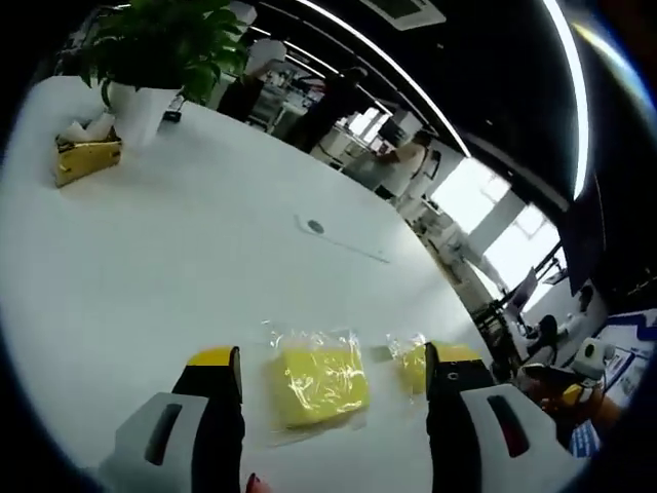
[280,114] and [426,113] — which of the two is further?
[426,113]

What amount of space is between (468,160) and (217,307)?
633.2cm

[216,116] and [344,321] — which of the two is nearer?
[344,321]

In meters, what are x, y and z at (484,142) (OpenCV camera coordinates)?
(3.307, -2.281, 3.486)

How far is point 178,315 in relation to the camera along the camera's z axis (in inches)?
6.49

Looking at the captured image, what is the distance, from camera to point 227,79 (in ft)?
6.286

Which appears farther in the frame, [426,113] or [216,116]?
[426,113]

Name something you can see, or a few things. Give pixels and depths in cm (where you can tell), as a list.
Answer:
- yellow tissue box (86, 161)
- small round port (315, 227): 46.8 cm
- round block (412, 367): 27.4 cm
- white table (154, 267): 17.7 cm
- potted plant (164, 51)
- square block (319, 382): 16.8 cm

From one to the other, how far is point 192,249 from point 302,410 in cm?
21.9

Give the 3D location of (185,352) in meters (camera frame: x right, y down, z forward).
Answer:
(-0.133, 0.096, 0.145)

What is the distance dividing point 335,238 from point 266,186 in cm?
19.9

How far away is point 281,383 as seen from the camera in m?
0.162

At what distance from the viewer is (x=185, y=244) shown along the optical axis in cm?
22.7

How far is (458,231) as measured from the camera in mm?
4448

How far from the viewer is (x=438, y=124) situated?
16.160 ft

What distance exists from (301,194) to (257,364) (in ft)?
1.455

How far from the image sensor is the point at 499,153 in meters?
3.186

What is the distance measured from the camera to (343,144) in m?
5.358
